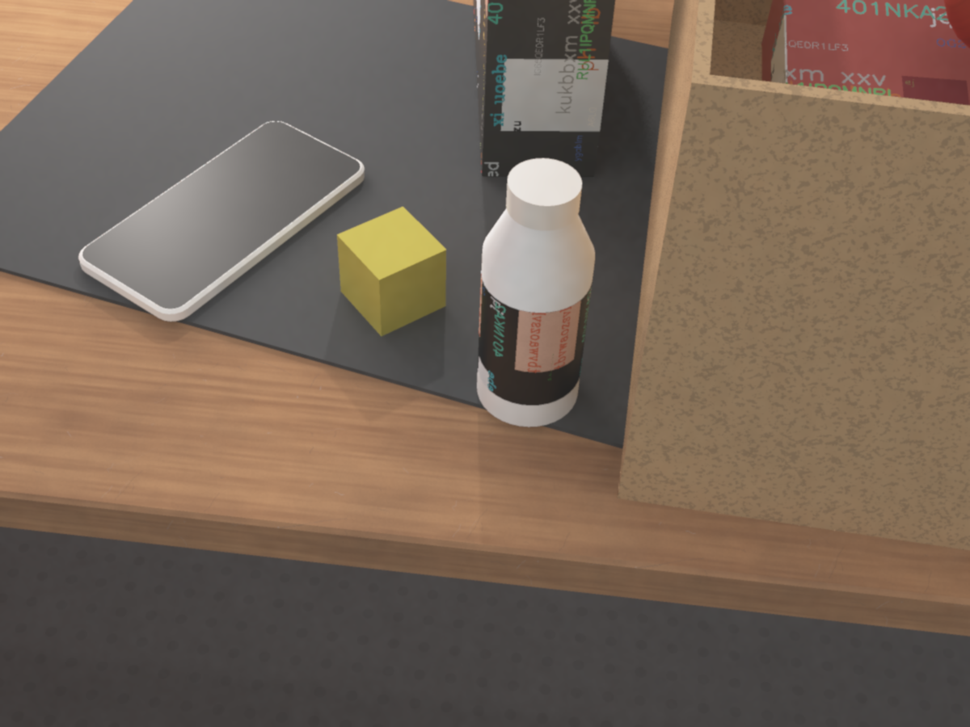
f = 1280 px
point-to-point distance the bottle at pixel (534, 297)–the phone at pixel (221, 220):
216 mm
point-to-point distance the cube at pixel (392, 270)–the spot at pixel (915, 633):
1018 mm
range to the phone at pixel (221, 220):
671 mm
